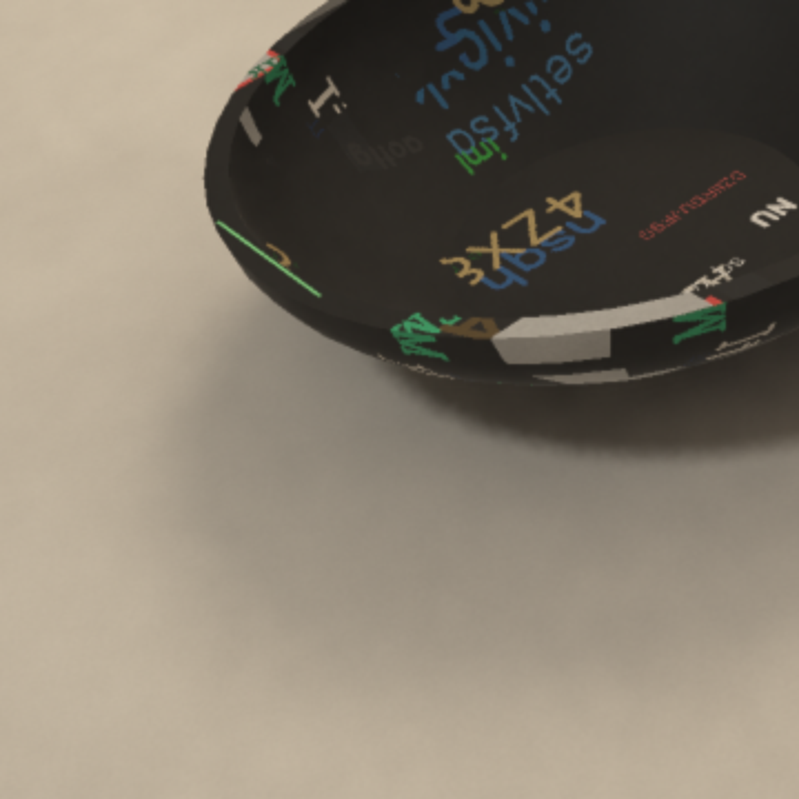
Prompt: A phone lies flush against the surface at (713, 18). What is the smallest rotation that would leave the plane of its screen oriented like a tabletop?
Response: 39 deg

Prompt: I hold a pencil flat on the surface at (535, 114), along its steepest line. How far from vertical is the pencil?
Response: 58 deg

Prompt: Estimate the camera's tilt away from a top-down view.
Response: 52 deg

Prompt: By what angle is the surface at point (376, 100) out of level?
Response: 45 deg

